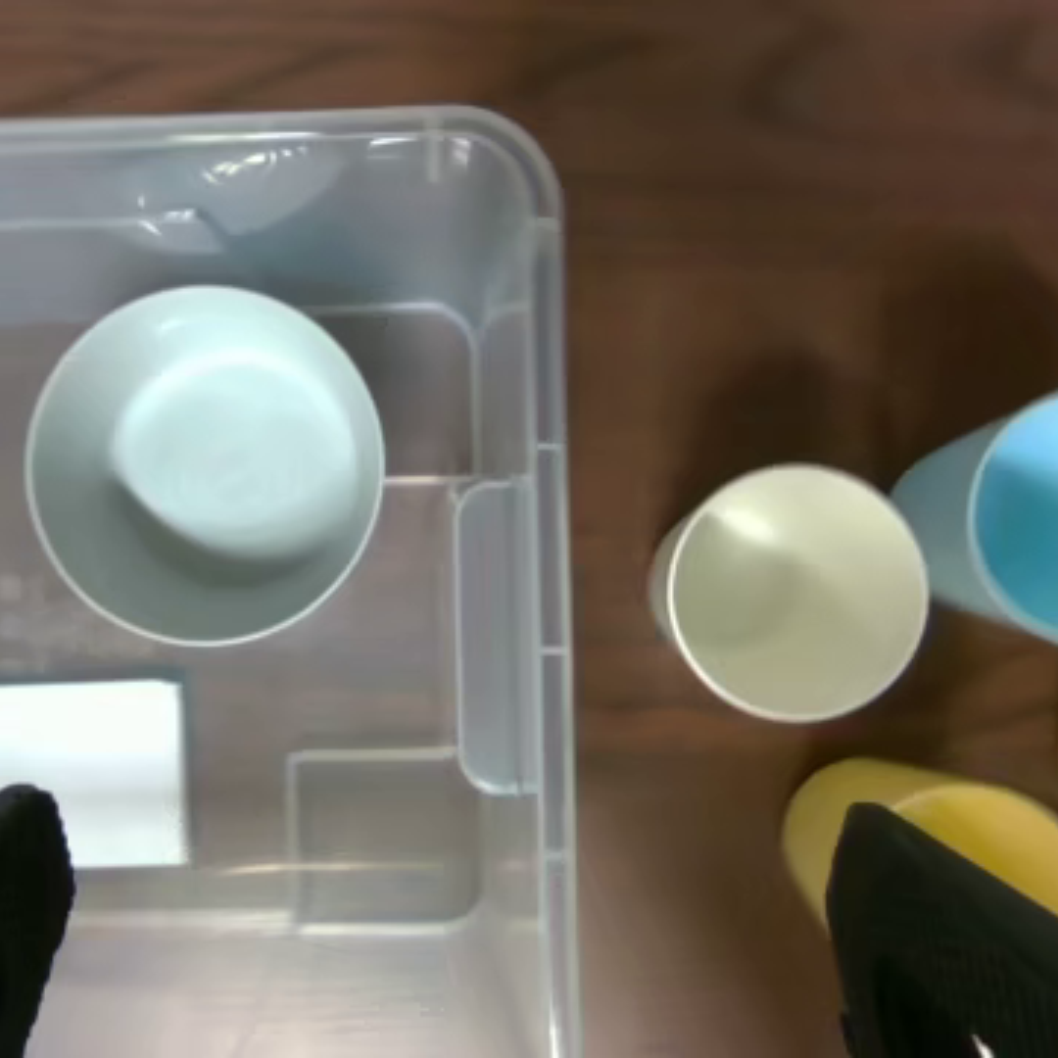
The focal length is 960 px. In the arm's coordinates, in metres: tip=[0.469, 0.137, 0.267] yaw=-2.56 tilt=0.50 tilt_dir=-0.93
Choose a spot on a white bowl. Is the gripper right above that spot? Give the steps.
White bowl: pixel (204, 442)
Spot straight below the gripper: (460, 666)
Gap right in the image ≈ -0.097 m
Gap up in the image ≈ 0.084 m
Image right, in the arm's axes = (cos(yaw), sin(yaw)) = (cos(-2.56), sin(-2.56)) = (-0.836, -0.549)
Image up, in the arm's axes = (-sin(yaw), cos(yaw)) = (0.549, -0.836)
Move = gap right × image right + gap up × image up = -0.097 × (-0.836, -0.549) + 0.084 × (0.549, -0.836) = (0.127, -0.017) m
Target = tip + move = (0.469, 0.137) + (0.127, -0.017) = (0.596, 0.120) m
Length of the move = √(0.127² + (-0.017)²) = 0.128 m
Lined up (within 0.02 m)? 0.128 ≥ 0.02, so no
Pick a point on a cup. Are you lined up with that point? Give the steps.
Cup: pixel (786, 589)
Spot straight below the gripper: (460, 666)
Gap right in the image ≈ 0.111 m
Gap up in the image ≈ 0.031 m
Image right, in the arm's axes = (cos(yaw), sin(yaw)) = (cos(-2.56), sin(-2.56)) = (-0.836, -0.549)
Image up, in the arm's axes = (-sin(yaw), cos(yaw)) = (0.549, -0.836)
Move = gap right × image right + gap up × image up = 0.111 × (-0.836, -0.549) + 0.031 × (0.549, -0.836) = (-0.076, -0.087) m
Target = tip + move = (0.469, 0.137) + (-0.076, -0.087) = (0.393, 0.050) m
Length of the move = √((-0.076)² + (-0.087)²) = 0.116 m
Lined up (within 0.02 m)? 0.116 ≥ 0.02, so no
